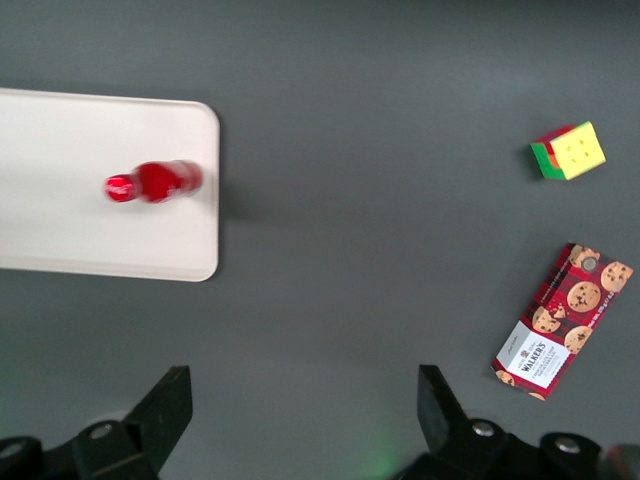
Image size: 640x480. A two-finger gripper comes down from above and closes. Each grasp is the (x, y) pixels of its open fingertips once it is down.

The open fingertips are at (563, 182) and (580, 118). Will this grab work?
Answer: Yes

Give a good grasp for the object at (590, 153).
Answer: [[554, 183], [570, 118]]

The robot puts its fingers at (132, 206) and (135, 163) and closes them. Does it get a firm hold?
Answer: Yes

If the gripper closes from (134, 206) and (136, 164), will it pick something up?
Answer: Yes

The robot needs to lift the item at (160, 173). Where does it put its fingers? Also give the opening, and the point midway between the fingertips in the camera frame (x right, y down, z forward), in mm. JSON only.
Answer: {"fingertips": [[133, 217], [139, 154]], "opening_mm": 71, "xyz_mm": [-210, -60, 428]}

